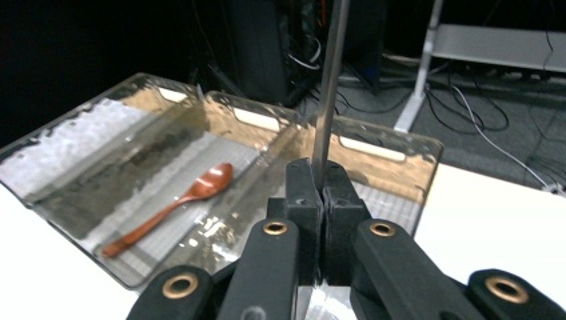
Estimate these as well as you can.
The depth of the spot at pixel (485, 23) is 1370 millimetres.
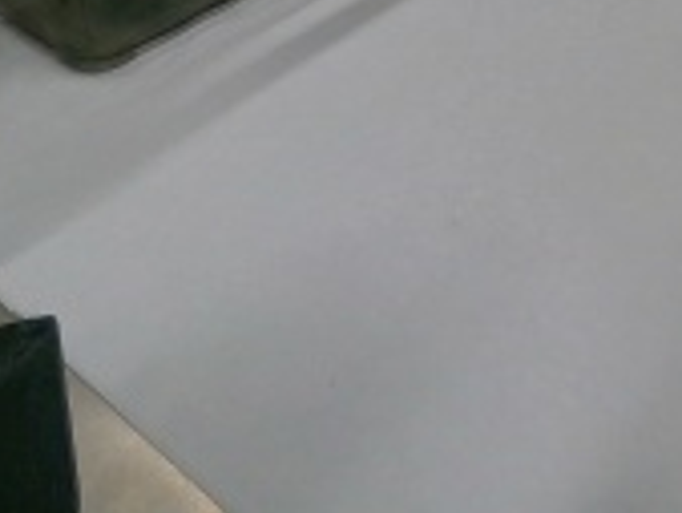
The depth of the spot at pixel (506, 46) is 248 millimetres.
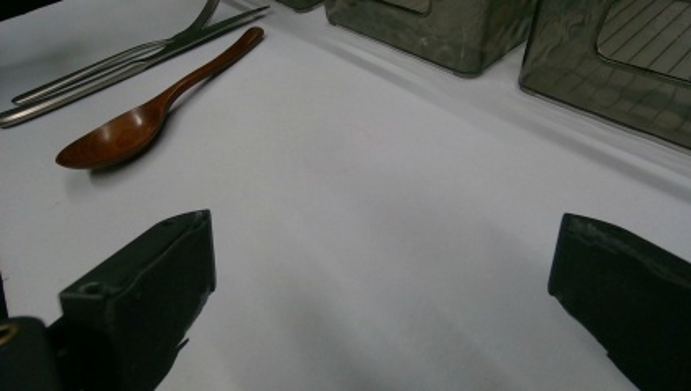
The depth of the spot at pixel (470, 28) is 202 millimetres.
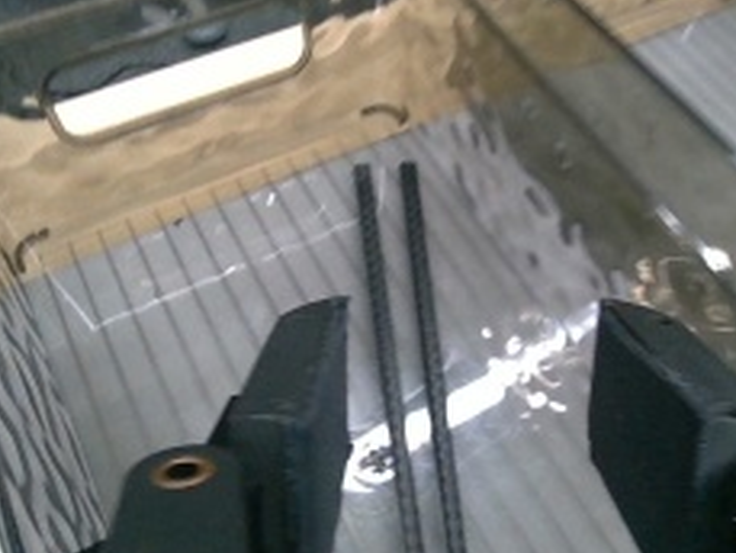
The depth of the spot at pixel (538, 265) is 227 millimetres.
